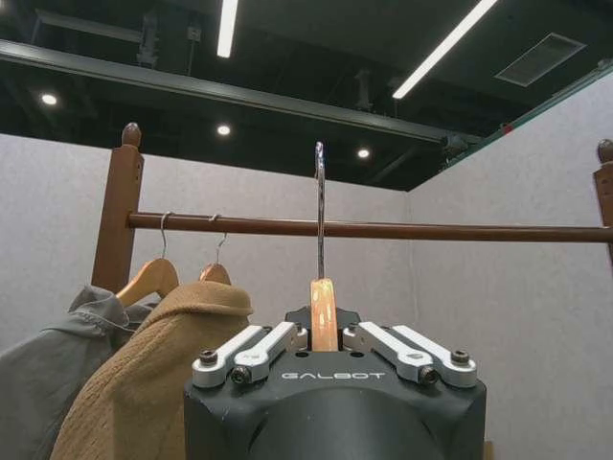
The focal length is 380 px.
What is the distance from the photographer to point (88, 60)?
3.40 metres

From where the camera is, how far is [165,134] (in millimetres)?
5518

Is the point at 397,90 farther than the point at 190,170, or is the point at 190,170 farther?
the point at 397,90

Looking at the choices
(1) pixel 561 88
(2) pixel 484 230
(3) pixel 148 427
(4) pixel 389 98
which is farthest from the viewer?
(4) pixel 389 98

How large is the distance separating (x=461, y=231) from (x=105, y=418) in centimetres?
46.9

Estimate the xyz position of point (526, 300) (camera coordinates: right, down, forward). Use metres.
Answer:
(0.979, 0.299, 1.627)

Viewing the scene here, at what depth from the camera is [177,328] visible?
37.8 cm

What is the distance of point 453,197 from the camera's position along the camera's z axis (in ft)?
7.05

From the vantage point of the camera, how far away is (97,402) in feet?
0.94

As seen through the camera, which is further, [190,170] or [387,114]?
[387,114]

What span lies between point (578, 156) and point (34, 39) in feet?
14.58

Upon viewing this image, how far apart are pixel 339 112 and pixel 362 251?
222.4 centimetres

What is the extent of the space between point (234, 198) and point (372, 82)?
312.8cm

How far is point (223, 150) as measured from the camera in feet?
16.32

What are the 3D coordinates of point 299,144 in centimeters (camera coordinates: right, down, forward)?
(-4.4, -139.2, 595.0)

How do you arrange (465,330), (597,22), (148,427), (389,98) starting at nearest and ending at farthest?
1. (148,427)
2. (465,330)
3. (597,22)
4. (389,98)

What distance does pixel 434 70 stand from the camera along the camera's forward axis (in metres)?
3.70

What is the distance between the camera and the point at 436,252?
7.413ft

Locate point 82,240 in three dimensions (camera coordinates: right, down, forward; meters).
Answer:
(-1.146, 0.042, 1.950)

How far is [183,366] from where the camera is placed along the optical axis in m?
0.36

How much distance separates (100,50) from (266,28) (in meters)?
2.21

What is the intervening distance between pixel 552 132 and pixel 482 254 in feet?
2.10

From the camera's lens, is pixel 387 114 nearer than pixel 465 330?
No
